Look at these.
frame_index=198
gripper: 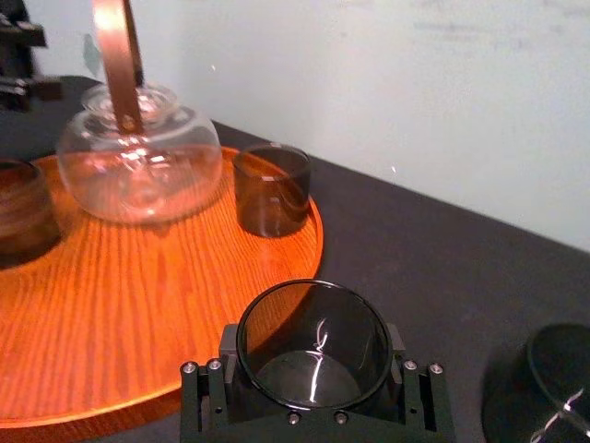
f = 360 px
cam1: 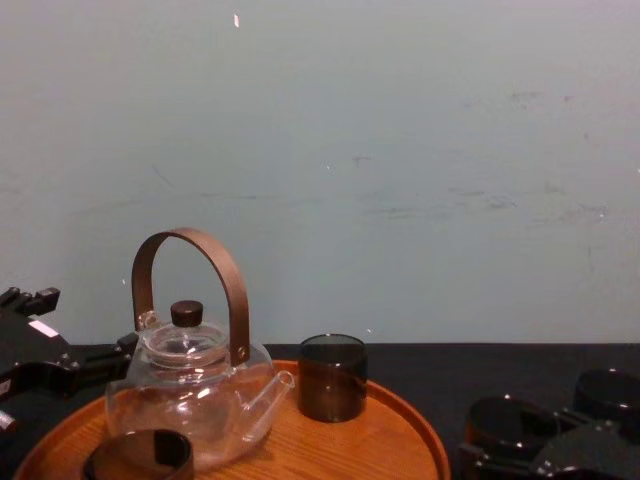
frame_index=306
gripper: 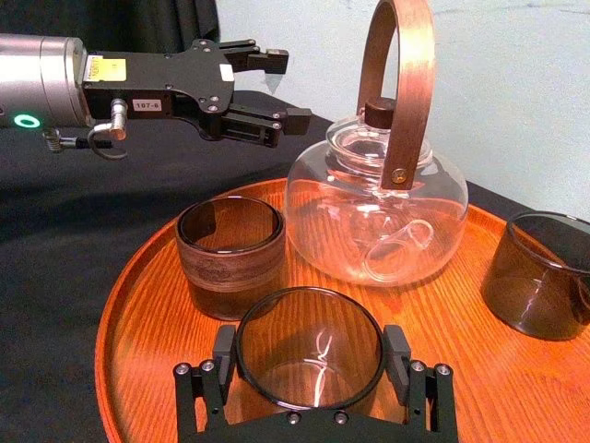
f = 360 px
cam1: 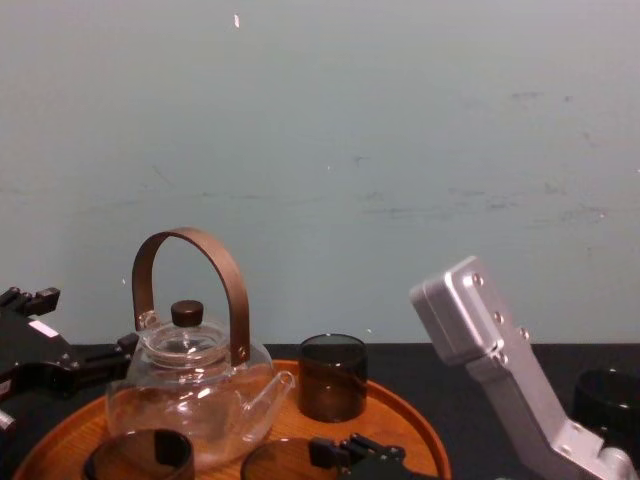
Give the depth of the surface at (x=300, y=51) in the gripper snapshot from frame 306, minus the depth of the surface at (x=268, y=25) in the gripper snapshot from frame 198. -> 7.6 in
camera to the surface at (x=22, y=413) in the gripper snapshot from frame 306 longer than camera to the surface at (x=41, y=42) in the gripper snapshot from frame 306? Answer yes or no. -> no
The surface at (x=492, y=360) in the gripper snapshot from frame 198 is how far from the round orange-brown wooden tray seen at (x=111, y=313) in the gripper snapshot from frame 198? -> 9.7 in
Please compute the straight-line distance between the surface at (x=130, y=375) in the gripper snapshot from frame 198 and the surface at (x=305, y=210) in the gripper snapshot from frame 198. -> 7.1 in
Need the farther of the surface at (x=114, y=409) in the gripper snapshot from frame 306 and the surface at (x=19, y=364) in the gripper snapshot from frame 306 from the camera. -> the surface at (x=19, y=364) in the gripper snapshot from frame 306
